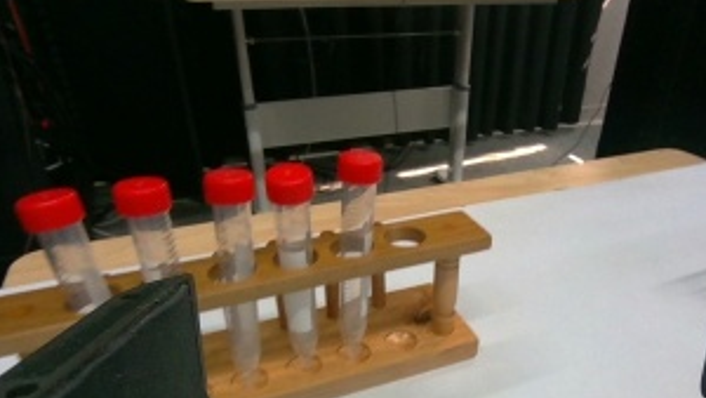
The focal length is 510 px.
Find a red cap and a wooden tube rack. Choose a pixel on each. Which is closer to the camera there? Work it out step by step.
Red cap: at (50, 210), depth ≈ 19.5 cm
Wooden tube rack: at (420, 337), depth ≈ 31.4 cm
Depths: 19.5 < 31.4
Answer: red cap
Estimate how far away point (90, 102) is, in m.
1.67
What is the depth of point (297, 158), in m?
2.18
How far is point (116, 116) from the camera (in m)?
1.64
